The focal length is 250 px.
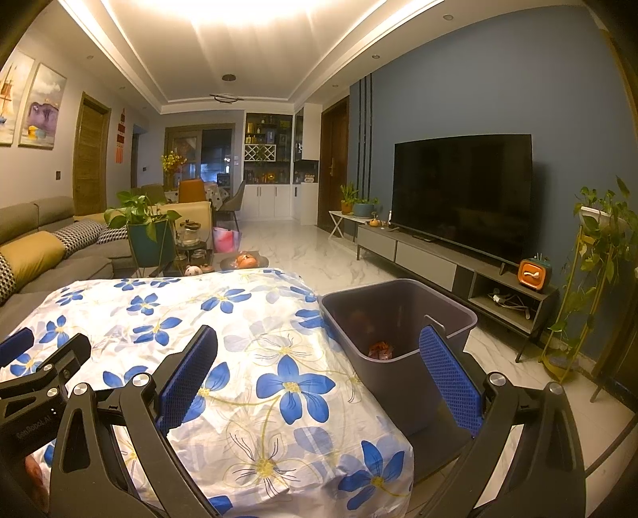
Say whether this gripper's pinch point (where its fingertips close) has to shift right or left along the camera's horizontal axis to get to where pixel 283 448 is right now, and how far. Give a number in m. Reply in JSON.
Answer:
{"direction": "left", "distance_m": 0.032}

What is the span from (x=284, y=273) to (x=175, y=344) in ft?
1.122

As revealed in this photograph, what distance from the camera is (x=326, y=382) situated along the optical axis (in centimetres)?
25.6

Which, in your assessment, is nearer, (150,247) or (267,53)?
(150,247)

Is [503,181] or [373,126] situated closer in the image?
[503,181]

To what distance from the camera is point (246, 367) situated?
255 mm

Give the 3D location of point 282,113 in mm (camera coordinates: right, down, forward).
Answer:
(-724, -3115, 4490)

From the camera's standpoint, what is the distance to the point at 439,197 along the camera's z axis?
178.7 centimetres

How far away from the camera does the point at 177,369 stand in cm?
7.4

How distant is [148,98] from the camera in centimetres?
272.8

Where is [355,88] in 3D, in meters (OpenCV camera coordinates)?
(0.559, -2.575, 2.973)

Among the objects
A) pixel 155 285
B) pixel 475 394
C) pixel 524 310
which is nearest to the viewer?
pixel 475 394

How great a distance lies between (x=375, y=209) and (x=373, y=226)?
48.5cm

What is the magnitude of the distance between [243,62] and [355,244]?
10.274ft

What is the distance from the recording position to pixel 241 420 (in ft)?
0.642

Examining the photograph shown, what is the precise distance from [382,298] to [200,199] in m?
3.067

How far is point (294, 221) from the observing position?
4891 mm

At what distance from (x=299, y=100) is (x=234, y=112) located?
1.382 m

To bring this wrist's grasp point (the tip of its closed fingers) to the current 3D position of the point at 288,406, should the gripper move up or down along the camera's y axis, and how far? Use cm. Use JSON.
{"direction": "down", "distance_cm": 11.0}

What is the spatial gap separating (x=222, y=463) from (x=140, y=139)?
18.538 ft

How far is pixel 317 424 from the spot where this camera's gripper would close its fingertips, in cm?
14.4

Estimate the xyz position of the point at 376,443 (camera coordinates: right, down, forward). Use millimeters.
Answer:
(60, 186, 196)

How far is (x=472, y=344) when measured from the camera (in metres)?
1.142

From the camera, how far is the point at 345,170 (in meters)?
3.629

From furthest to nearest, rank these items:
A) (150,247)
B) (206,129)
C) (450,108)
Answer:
(206,129), (450,108), (150,247)

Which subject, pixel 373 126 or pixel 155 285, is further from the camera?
pixel 373 126

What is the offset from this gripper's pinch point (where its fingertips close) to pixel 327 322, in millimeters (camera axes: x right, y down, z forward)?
(14, 55, 233)
